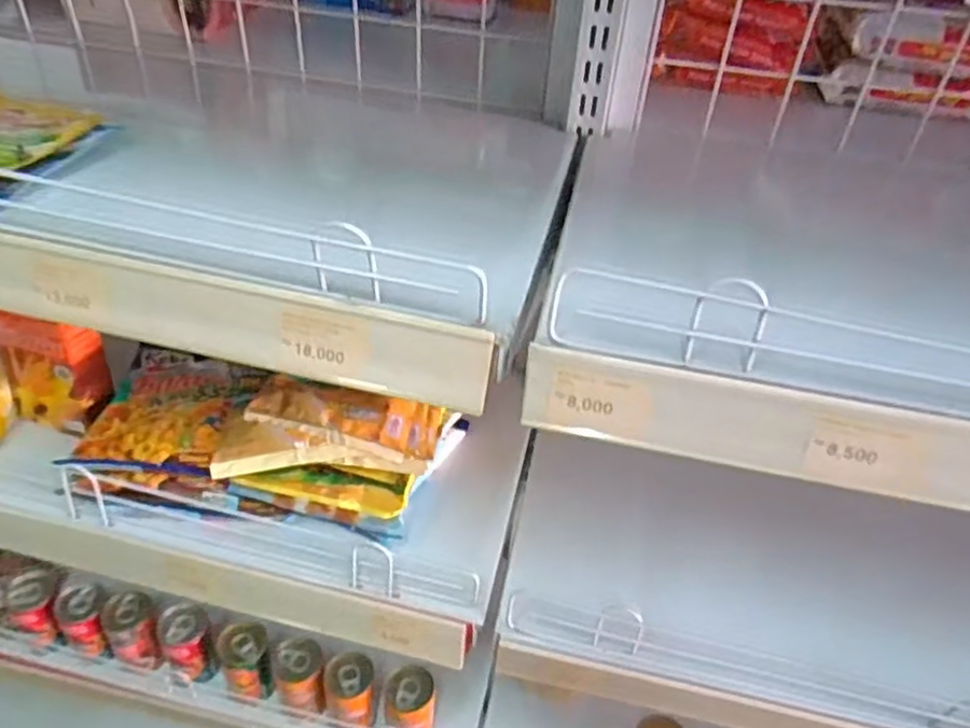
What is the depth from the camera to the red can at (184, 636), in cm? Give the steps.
Opposite edges: (188, 601), (188, 677)
Real span parallel to the image plane ≈ 8.3 cm
Apparent span = 677 - 601 = 76 px
Focal length ≈ 720 px
Distance from the camera = focal length × real span / apparent span = 720 × 8.3 / 76 = 78.6 cm
